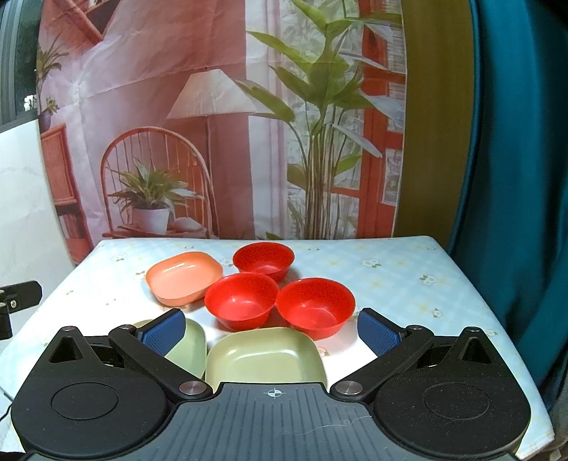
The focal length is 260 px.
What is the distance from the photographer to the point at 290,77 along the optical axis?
54.6 cm

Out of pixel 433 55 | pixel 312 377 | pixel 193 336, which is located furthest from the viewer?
pixel 433 55

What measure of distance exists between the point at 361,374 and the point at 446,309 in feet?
1.53

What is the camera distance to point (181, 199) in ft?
2.45

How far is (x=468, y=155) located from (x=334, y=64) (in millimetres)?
474

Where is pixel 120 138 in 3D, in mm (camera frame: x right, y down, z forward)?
(-465, -333, 665)

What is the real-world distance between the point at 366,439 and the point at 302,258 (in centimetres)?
56.4

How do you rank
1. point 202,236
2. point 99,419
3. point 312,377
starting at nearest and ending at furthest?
point 99,419 < point 312,377 < point 202,236

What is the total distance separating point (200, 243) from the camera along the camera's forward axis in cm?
68.3

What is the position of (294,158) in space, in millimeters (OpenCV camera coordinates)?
(53, -227, 649)

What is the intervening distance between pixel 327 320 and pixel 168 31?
799 mm

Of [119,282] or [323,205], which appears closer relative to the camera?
[119,282]

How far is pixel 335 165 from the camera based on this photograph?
0.64 metres

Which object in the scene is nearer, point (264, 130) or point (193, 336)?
point (193, 336)

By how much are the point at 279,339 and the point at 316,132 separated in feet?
1.61

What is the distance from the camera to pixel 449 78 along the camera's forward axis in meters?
0.50

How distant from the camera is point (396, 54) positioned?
1.528ft

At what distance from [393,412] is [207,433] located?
0.04 meters

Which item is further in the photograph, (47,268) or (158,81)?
(47,268)

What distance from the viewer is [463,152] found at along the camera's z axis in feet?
1.97

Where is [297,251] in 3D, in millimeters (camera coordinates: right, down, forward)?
(58, 10, 630)

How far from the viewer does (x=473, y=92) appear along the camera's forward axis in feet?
1.65

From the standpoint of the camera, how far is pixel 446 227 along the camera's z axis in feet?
2.39
